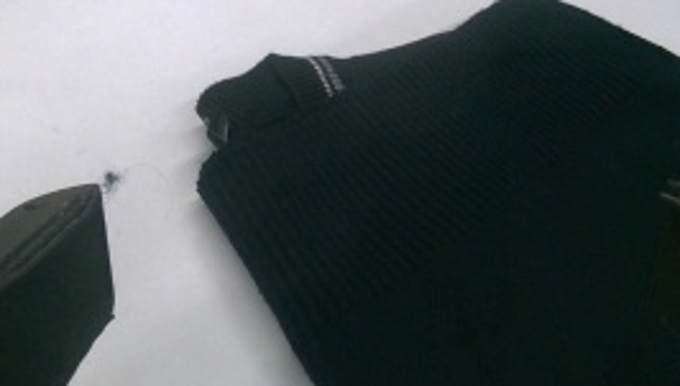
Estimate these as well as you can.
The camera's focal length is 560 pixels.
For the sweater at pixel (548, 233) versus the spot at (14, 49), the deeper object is the spot at (14, 49).
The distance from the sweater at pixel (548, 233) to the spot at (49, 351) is 16.8 centimetres.
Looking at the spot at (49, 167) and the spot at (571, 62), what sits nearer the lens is the spot at (49, 167).
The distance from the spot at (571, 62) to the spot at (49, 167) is 22.0 centimetres.
